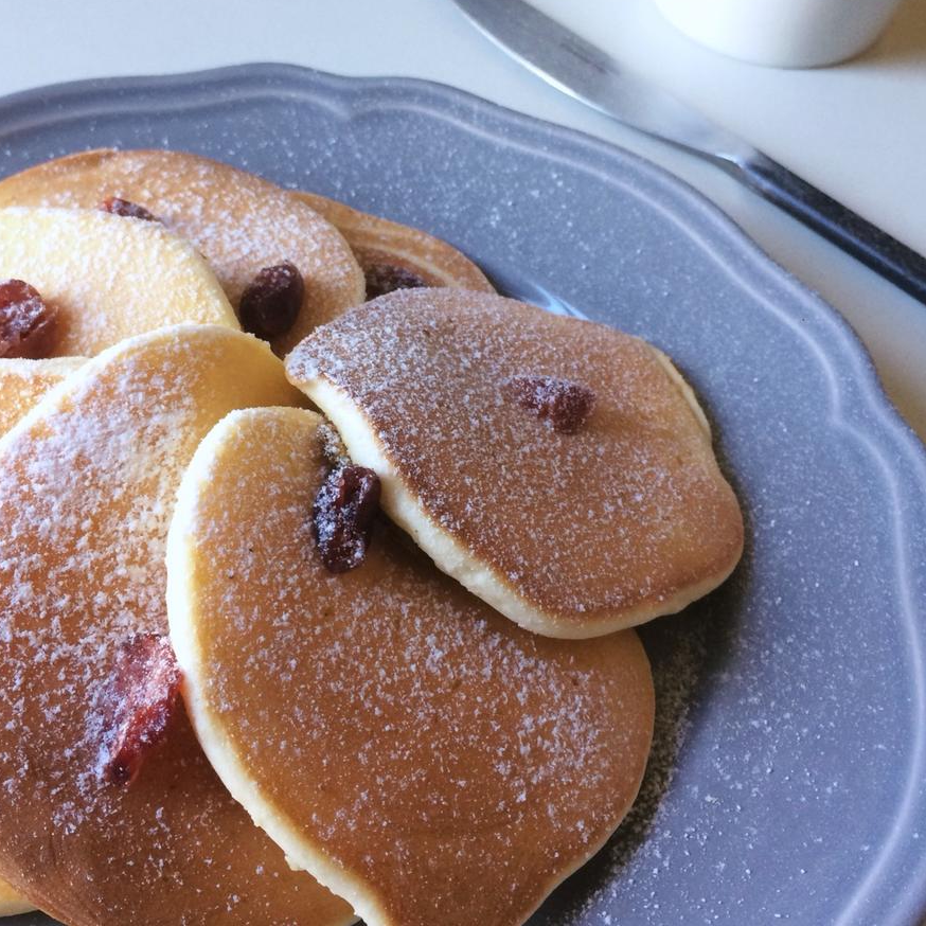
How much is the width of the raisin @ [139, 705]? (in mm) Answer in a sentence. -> That'd be about 11 millimetres.
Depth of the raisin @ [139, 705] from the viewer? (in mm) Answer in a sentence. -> I'd say 250 millimetres.
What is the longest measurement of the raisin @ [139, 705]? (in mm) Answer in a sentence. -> It comes to about 24 millimetres.
